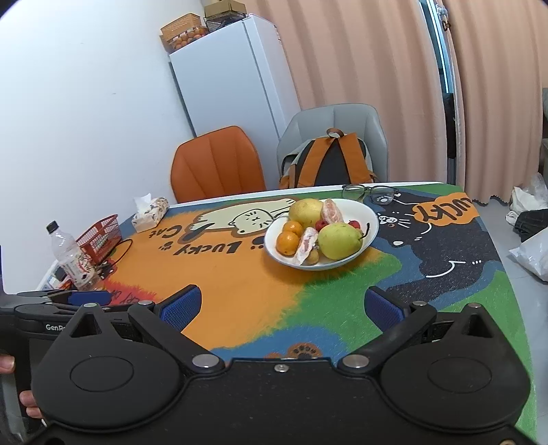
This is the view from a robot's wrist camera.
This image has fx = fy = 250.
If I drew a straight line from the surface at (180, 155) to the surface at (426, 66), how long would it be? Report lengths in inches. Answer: 60.6 inches
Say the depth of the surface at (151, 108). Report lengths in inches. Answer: 42.6 inches
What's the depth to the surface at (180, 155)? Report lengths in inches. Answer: 49.0 inches
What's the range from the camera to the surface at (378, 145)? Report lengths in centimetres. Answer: 82.6 centimetres
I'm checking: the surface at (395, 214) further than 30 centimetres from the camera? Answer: Yes
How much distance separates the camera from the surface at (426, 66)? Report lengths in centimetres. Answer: 114.7 centimetres
